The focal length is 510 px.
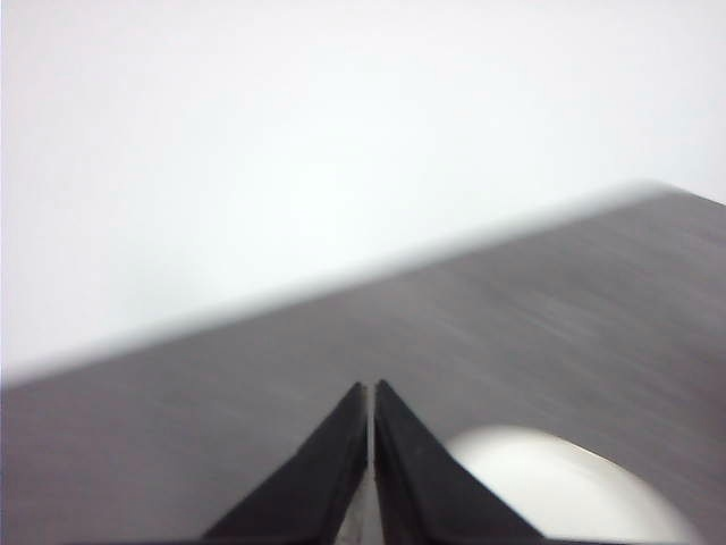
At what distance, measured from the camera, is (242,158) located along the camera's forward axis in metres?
0.680

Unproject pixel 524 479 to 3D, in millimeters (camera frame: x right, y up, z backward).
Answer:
(147, -198, -497)

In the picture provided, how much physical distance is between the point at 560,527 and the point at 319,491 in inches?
17.82

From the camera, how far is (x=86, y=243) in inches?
24.92

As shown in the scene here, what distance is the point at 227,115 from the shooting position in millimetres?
649

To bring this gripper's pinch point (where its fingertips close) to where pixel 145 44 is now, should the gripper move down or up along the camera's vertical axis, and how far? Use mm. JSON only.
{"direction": "up", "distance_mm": 284}

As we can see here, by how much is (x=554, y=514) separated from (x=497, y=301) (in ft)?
1.188

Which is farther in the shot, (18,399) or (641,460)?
(18,399)

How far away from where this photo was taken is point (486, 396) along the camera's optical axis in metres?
0.608

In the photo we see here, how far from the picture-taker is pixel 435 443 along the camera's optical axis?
3.60 inches

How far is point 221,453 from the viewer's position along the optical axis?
1.789 feet

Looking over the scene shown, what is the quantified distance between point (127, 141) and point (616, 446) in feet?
2.093

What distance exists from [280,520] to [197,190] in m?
0.651

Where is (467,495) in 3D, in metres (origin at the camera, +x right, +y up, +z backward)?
(0.014, -0.032, -0.075)

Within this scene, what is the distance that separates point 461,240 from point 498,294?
15.9cm

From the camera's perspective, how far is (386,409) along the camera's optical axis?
105 millimetres

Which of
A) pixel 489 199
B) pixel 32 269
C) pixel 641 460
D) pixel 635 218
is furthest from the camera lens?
pixel 635 218

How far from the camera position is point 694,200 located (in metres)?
1.070

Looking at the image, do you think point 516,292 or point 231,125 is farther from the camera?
point 516,292

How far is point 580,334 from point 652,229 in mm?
388

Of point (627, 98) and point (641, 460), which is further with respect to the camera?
point (627, 98)

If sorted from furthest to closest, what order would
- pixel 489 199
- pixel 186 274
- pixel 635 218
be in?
pixel 635 218, pixel 489 199, pixel 186 274

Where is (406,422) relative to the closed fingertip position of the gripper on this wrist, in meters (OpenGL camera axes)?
(0.006, 0.001, 0.024)

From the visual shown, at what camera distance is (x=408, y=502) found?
7.5 centimetres

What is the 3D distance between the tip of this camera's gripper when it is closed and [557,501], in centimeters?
42.6

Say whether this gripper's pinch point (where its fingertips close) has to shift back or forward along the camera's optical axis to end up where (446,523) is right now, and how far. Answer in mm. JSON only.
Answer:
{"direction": "back", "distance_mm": 55}

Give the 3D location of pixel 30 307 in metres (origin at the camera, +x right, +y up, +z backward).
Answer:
(-0.417, -0.042, -0.633)
